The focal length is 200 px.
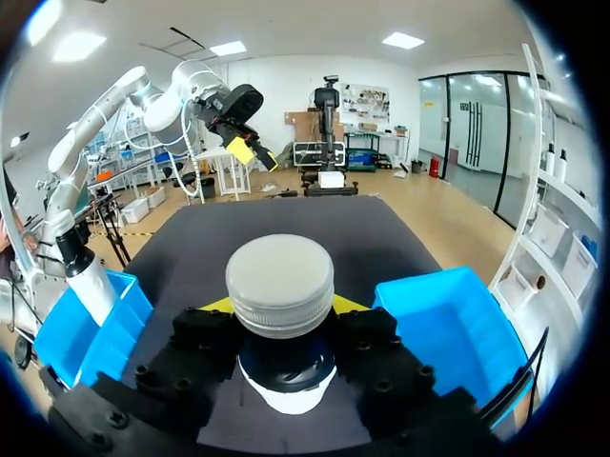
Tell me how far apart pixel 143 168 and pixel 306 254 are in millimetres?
5063

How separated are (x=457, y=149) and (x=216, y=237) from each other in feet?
15.10

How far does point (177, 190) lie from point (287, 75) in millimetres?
3212

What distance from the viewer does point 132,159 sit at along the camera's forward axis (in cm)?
228.5

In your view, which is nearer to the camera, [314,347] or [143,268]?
[314,347]

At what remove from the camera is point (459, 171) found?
9.806ft

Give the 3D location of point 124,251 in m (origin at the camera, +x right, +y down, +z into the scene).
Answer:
(-1.207, 0.206, 1.047)

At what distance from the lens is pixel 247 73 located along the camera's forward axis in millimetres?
3342

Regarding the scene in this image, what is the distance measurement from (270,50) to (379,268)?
4.47 m

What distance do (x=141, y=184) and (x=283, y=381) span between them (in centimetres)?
531.2

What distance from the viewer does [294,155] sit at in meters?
3.67

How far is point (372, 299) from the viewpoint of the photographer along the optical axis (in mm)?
280

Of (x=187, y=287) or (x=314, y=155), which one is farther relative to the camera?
(x=314, y=155)

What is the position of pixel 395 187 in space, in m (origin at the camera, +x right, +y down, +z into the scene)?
(1.650, -0.588, 2.978)

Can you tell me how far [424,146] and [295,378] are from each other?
537.1 cm

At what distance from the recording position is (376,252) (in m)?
0.38

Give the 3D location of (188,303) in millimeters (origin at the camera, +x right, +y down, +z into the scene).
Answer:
(-174, 133, 281)

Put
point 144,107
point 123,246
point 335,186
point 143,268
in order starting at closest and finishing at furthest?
point 143,268 < point 144,107 < point 123,246 < point 335,186

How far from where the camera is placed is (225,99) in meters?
0.31

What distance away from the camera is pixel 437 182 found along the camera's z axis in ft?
10.64

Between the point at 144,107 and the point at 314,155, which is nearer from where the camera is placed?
the point at 144,107

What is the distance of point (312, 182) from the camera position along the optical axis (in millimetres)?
2883

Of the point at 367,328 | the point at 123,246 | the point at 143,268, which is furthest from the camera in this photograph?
the point at 123,246
